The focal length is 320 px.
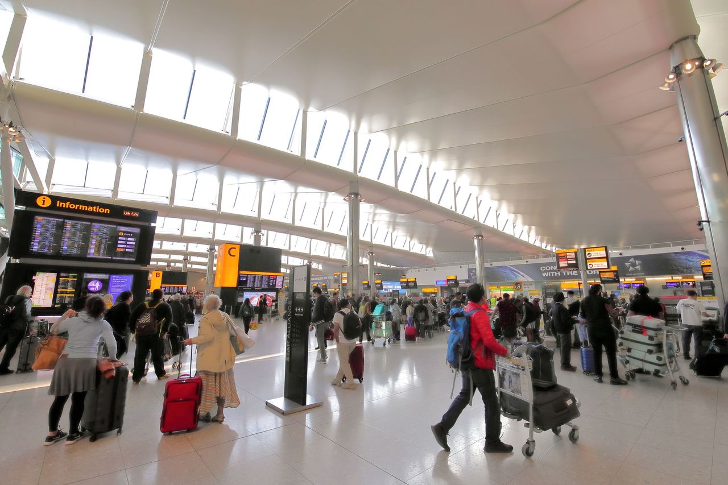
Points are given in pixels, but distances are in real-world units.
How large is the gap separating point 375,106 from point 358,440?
998 cm

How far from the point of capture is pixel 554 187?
15.9 meters

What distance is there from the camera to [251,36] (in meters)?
7.82

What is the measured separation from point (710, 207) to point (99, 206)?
1214cm

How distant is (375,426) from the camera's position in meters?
3.81

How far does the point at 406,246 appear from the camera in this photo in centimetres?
3725

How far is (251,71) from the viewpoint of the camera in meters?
9.56

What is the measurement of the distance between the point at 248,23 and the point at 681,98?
902 centimetres

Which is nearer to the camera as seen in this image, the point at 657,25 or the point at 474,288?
the point at 474,288

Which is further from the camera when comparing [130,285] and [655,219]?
[655,219]

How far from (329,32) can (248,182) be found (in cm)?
976

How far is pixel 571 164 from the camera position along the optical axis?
1319 centimetres

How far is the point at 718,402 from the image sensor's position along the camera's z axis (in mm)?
4359

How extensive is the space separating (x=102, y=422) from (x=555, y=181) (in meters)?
17.3

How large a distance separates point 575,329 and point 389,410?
7391mm

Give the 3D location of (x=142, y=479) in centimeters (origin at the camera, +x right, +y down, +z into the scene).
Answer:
(-188, 201, 273)

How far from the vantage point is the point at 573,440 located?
3273 mm

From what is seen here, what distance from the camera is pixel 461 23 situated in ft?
22.9

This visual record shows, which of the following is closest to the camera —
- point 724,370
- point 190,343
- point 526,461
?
point 526,461

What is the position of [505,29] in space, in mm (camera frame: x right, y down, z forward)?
(3099, -4664, 7043)

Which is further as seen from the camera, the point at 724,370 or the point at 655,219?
the point at 655,219

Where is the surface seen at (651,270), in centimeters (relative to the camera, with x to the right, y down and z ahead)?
(1867, 181, 2086)

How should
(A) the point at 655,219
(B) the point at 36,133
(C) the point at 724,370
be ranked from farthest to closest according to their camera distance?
(A) the point at 655,219 > (B) the point at 36,133 > (C) the point at 724,370
